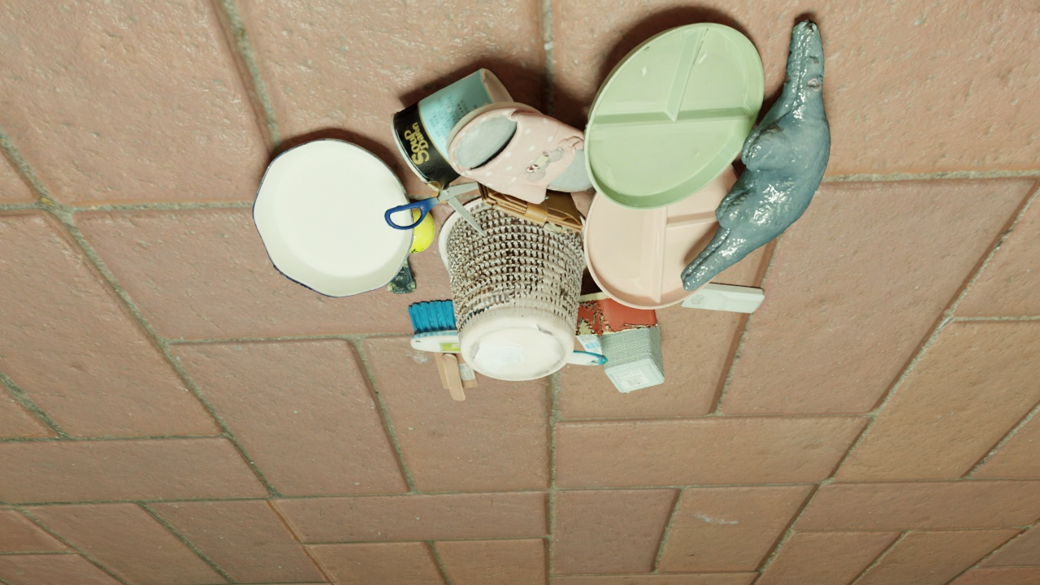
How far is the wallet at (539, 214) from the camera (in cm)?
93.8
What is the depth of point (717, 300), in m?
1.165
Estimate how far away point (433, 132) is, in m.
0.796
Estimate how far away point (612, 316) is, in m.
1.054
